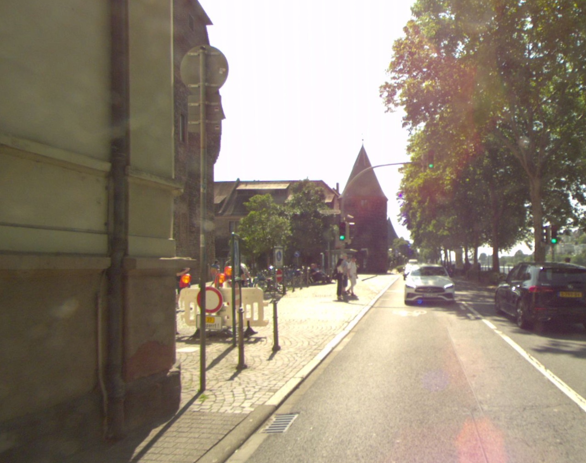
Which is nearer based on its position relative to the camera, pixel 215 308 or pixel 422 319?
pixel 215 308

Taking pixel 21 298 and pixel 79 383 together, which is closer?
pixel 21 298

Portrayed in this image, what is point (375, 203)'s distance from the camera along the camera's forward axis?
2507 inches

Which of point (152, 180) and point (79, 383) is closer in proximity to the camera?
point (79, 383)

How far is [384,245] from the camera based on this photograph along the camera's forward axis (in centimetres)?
6393

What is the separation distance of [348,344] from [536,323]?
3.86 m

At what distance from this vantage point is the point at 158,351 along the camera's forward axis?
4.57 metres

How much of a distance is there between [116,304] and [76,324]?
34 centimetres

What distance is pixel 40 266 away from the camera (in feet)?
12.3

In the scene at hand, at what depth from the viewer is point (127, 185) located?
4387 millimetres

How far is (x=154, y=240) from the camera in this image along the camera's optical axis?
15.3ft

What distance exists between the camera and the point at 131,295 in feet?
14.2

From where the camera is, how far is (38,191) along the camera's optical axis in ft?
12.5

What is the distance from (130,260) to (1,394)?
4.45 feet

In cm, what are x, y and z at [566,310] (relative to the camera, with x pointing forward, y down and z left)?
(690, 150, -528)

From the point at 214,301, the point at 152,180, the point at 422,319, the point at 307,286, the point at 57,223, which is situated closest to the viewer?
the point at 57,223

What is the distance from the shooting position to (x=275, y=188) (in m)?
75.7

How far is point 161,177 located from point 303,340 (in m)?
5.53

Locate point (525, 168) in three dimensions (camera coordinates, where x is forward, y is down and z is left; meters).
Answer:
(20.07, -3.48, -12.33)

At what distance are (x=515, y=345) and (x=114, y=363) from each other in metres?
6.77

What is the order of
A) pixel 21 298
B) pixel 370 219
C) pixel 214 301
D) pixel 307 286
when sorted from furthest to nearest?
pixel 370 219 > pixel 307 286 > pixel 214 301 > pixel 21 298

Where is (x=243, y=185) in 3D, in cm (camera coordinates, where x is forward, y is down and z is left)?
(7951, -785, 703)

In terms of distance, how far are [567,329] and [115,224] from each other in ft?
24.3
